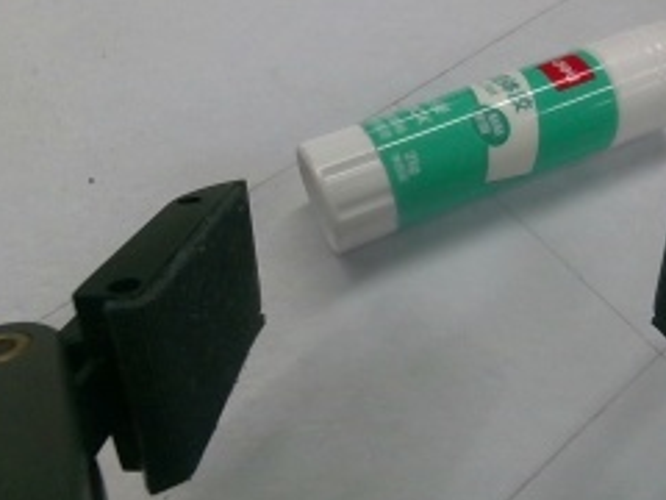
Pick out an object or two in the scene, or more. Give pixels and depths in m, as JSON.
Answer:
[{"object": "green-and-white glue stick", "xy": [503, 126], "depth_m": 0.129}]

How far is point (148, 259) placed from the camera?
3.28 inches

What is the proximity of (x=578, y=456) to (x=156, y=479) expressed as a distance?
8.1cm

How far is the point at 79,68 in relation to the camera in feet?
0.58

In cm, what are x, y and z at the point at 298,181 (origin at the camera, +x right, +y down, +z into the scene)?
(-0.8, -1.7, 15.4)

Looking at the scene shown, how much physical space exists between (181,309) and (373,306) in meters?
0.06

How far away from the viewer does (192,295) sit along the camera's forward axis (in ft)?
0.28

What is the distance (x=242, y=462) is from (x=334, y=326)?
0.03 m

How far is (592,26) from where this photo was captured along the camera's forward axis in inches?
6.79

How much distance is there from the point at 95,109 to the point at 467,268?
10.6 centimetres

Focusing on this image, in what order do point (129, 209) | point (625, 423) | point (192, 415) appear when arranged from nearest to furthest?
point (192, 415)
point (625, 423)
point (129, 209)

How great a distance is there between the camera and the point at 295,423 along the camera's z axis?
0.409 feet

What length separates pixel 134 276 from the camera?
0.08 m

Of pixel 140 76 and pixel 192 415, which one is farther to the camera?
pixel 140 76

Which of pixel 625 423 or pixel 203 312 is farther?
pixel 625 423

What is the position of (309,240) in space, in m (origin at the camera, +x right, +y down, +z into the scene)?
(-0.005, -0.002, 0.146)

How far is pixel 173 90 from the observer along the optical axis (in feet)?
0.56

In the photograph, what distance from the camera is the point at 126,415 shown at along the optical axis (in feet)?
0.27
